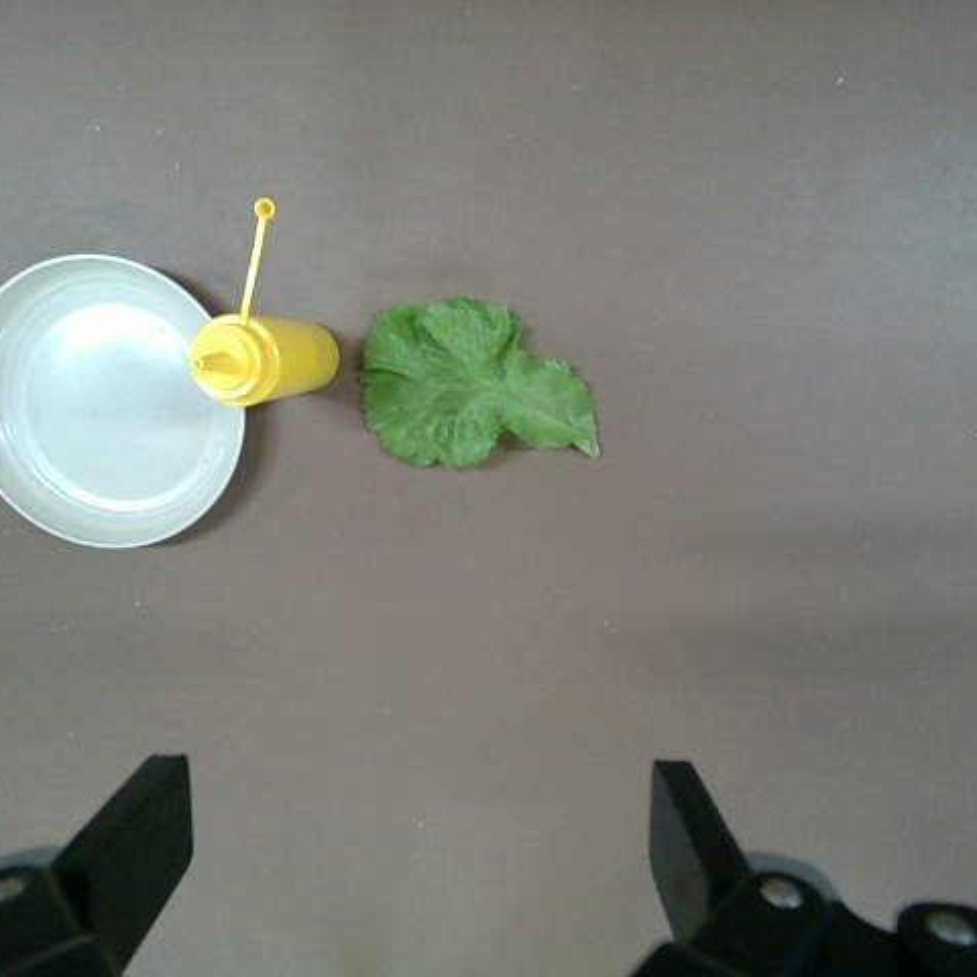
- tool-frame up/down offset to the yellow plastic squeeze bottle at pixel (251, 361): Up by 9.7 centimeters.
- fingertips to the yellow plastic squeeze bottle at pixel (251, 361) along approach axis: 23.8 centimeters.
- side offset the yellow plastic squeeze bottle at pixel (251, 361): Left by 9.9 centimeters.
